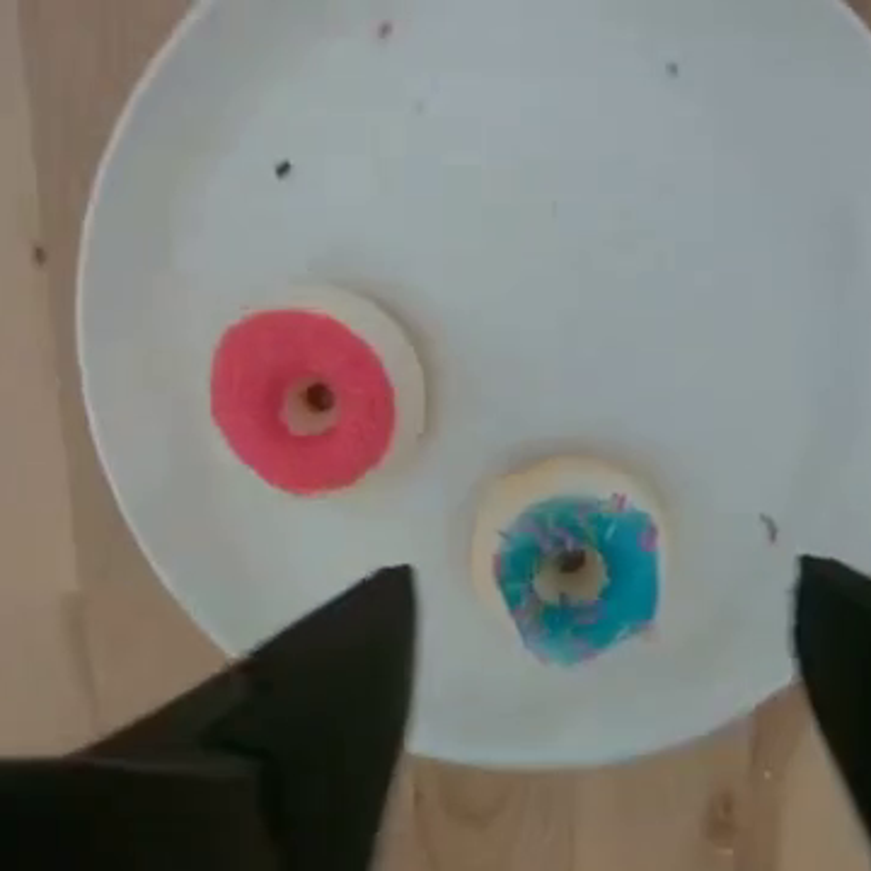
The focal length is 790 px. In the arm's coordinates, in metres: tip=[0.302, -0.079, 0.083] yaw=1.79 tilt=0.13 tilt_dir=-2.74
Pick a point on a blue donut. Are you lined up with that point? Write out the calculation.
Blue donut: at (572, 523)
Where the gripper would land: (577, 445)
Offset right in the picture ≈ -0.002 m
Offset up in the picture ≈ -0.015 m
Picture right, in the arm's axes = (cos(yaw), sin(yaw)) = (cos(1.79), sin(1.79)) = (-0.217, 0.976)
Picture up, in the arm's axes = (-sin(yaw), cos(yaw)) = (-0.976, -0.217)
Move = offset right · picture right + offset up · picture up = -0.002 · (-0.217, 0.976) + (-0.015) · (-0.976, -0.217) = (0.015, 0.001) m
Goal = tip + move = (0.302, -0.079) + (0.015, 0.001) = (0.317, -0.078) m
Length of the move = √(0.015² + 0.001²) = 0.015 m
Lined up (within 0.02 m)? 0.015 < 0.02, so yes
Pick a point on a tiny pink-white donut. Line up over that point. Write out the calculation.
Tiny pink-white donut: at (318, 373)
Where the gripper would land: (577, 445)
Offset right in the picture ≈ -0.058 m
Offset up in the picture ≈ 0.021 m
Picture right, in the arm's axes = (cos(yaw), sin(yaw)) = (cos(1.79), sin(1.79)) = (-0.217, 0.976)
Picture up, in the arm's axes = (-sin(yaw), cos(yaw)) = (-0.976, -0.217)
Move = offset right · picture right + offset up · picture up = -0.058 · (-0.217, 0.976) + 0.021 · (-0.976, -0.217) = (-0.008, -0.061) m
Goal = tip + move = (0.302, -0.079) + (-0.008, -0.061) = (0.294, -0.140) m
Length of the move = √((-0.008)² + (-0.061)²) = 0.062 m
Lined up before moving (within 0.02 m)? 0.062 ≥ 0.02, so no
